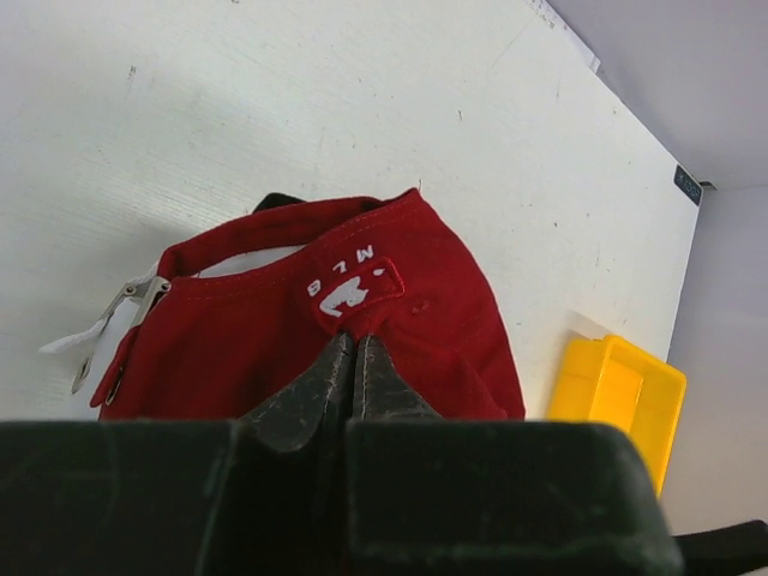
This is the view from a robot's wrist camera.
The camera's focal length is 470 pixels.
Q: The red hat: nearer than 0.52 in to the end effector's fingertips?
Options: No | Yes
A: No
